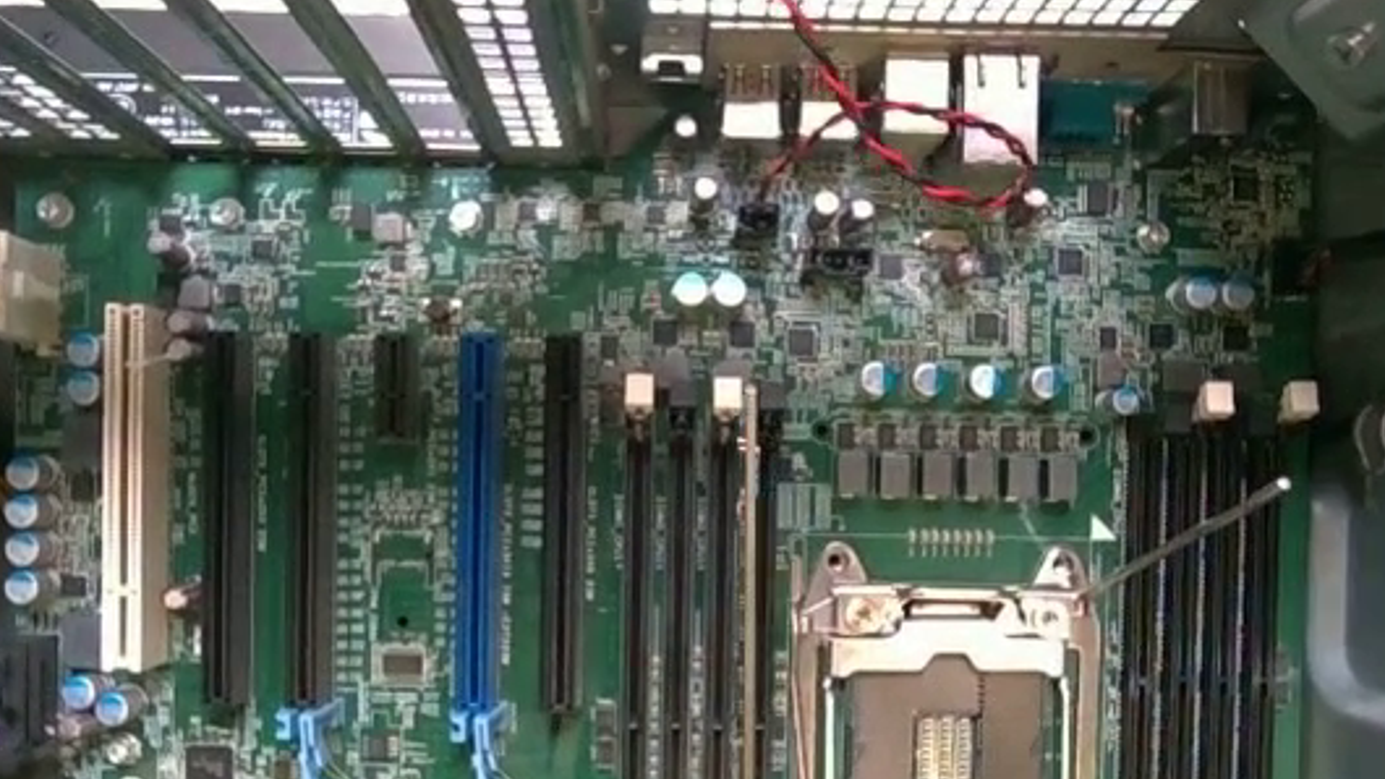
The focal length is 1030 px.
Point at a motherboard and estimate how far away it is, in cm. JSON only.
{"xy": [510, 550], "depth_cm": 25.7}
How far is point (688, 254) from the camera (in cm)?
25.6
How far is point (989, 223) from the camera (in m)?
0.258
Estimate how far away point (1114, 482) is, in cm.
25.9
